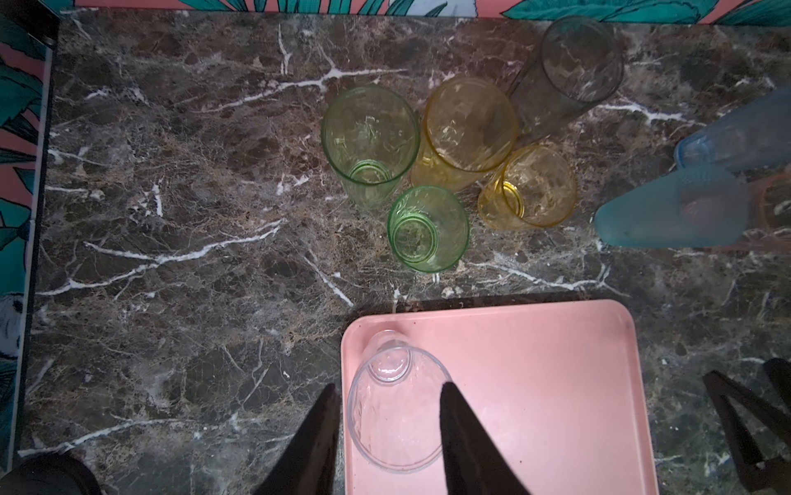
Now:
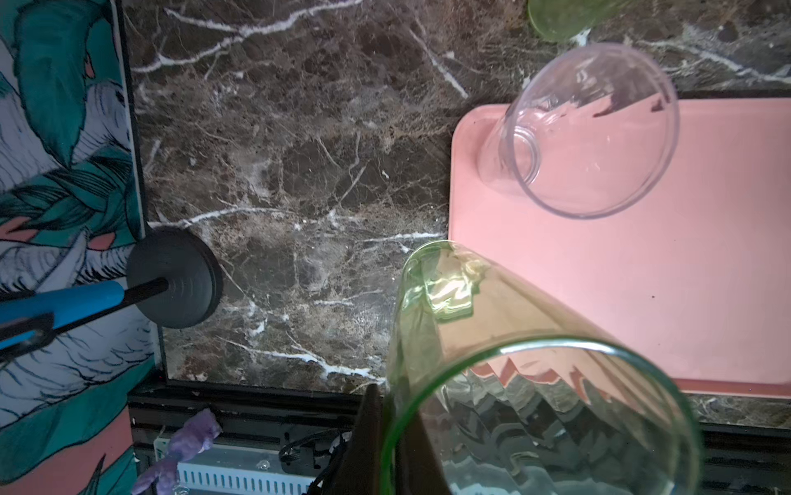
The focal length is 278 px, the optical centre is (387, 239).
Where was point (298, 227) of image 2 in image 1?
[198, 435]
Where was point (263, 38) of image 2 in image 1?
[177, 264]
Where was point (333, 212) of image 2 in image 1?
[235, 415]
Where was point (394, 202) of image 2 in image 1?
[294, 400]
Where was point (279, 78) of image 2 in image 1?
[189, 296]
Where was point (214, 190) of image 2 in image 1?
[108, 406]
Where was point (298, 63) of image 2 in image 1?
[208, 284]
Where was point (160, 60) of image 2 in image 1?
[69, 284]
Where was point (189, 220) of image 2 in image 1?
[72, 443]
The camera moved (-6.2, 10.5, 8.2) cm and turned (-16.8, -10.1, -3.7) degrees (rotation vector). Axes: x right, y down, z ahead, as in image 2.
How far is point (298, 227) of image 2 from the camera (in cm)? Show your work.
In image 1: (198, 435)
Lens distortion: small, but non-square pixels can throw off triangulation
Depth by eye ≈ 31.9 cm
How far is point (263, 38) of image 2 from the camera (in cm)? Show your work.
In image 1: (177, 264)
Lens distortion: small, but non-square pixels can throw off triangulation
Depth by eye ≈ 29.1 cm
